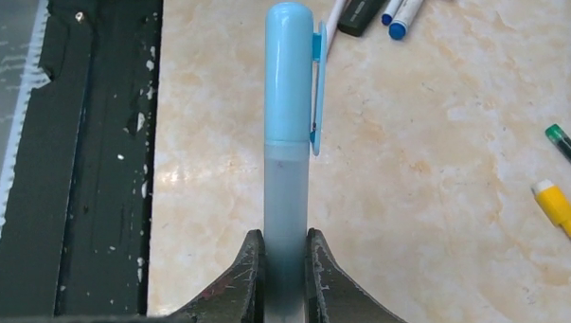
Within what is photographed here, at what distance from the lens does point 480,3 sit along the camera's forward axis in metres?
0.365

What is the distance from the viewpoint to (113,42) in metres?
0.405

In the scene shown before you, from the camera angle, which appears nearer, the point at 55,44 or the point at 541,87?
the point at 541,87

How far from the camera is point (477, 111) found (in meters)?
0.318

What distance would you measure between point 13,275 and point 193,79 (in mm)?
211

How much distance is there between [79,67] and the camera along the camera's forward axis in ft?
1.285

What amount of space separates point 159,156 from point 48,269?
0.384 feet

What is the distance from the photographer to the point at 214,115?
0.353 meters

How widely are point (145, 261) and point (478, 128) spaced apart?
0.271m

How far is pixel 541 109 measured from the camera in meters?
0.310

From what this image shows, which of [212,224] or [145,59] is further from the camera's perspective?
[145,59]

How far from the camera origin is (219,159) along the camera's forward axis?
0.332 metres

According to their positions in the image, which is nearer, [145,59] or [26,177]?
[26,177]

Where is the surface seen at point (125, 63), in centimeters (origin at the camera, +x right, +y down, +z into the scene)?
(-14.8, -9.0, 39.0)

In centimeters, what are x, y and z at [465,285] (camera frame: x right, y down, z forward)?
(11.9, 8.2, 26.1)

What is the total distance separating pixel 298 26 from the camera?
118 mm

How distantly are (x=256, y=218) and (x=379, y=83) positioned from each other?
0.151 meters

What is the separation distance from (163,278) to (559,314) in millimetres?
266

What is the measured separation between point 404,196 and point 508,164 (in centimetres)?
8.1

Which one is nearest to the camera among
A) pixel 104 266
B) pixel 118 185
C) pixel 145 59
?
pixel 104 266

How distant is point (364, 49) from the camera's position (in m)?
0.361

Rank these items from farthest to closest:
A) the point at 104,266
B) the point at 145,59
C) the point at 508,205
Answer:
the point at 145,59, the point at 104,266, the point at 508,205

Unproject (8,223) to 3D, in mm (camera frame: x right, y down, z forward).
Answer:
(-220, 49, 327)
